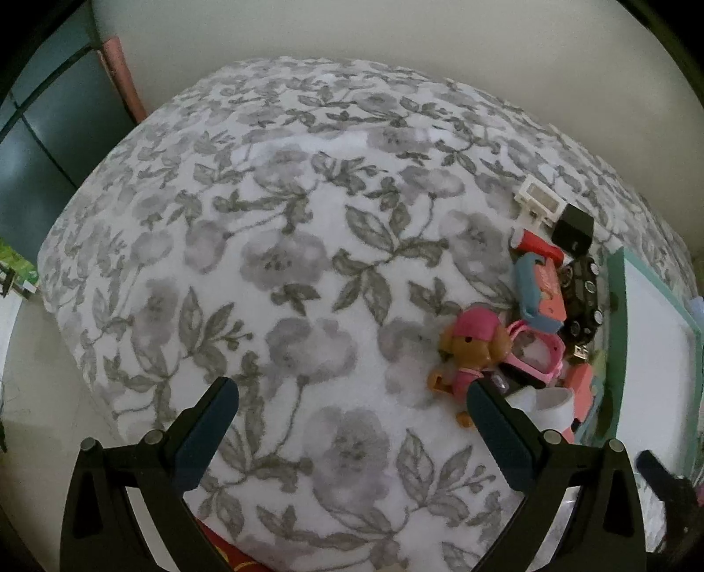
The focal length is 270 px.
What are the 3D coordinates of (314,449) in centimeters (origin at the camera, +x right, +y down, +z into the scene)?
(-2.4, 9.7, 15.9)

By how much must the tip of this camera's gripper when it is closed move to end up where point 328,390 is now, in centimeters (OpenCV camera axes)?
(-1.5, 2.4, 4.3)

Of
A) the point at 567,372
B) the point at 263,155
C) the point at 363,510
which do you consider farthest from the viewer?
the point at 263,155

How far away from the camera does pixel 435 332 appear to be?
0.19m

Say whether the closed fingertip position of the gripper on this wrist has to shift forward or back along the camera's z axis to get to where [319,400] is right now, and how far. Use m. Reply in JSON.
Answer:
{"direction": "forward", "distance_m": 0.041}

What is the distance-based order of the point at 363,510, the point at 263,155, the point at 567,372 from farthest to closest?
the point at 263,155, the point at 567,372, the point at 363,510

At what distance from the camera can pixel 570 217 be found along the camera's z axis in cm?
19.4

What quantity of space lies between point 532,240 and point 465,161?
0.13 meters

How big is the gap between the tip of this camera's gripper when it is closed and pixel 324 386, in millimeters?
53

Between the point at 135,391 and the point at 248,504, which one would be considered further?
the point at 135,391

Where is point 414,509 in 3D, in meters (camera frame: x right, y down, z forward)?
(0.043, 0.140, 0.140)

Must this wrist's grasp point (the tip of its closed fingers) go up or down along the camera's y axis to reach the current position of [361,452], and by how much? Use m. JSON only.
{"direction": "down", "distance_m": 0.063}

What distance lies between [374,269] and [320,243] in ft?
0.16

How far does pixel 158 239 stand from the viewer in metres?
0.23

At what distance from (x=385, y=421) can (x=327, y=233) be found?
15.3cm

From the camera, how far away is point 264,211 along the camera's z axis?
0.760ft

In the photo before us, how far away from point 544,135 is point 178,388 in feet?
1.90

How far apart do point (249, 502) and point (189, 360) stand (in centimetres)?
11.8

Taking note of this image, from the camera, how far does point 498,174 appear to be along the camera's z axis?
24.9 centimetres

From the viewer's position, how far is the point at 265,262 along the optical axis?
0.693 ft

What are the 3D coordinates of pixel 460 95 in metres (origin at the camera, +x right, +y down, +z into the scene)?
(0.182, -0.345, 0.325)

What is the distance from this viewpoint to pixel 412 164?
252 mm

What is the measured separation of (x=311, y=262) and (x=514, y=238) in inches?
7.05

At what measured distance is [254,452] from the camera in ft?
0.52

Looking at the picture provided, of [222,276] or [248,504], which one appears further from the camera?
[222,276]

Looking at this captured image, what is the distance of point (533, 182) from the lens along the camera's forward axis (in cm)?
21.0

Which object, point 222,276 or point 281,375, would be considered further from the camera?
point 222,276
